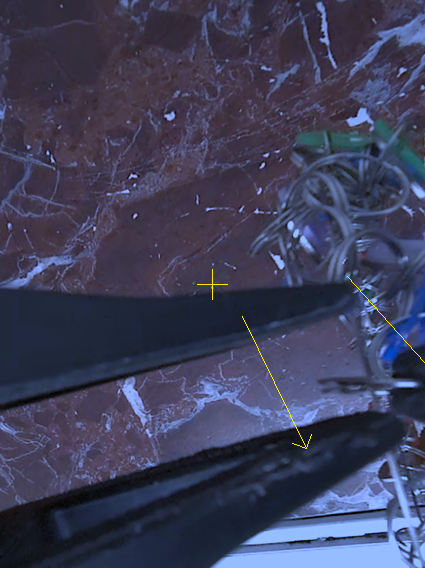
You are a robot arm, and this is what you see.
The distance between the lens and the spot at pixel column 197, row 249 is 37.3 centimetres.
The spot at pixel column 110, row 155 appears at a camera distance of 38.2 centimetres.
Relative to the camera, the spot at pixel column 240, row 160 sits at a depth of 36.2 centimetres.
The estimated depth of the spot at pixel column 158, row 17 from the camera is 36.7 centimetres.
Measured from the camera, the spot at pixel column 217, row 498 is 6.8 centimetres away.
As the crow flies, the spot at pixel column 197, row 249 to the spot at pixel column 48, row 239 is 10.9 centimetres.
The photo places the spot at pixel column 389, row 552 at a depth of 36.0 centimetres.
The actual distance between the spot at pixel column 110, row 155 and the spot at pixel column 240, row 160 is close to 8.4 centimetres.
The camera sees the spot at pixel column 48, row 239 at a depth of 40.0 centimetres.
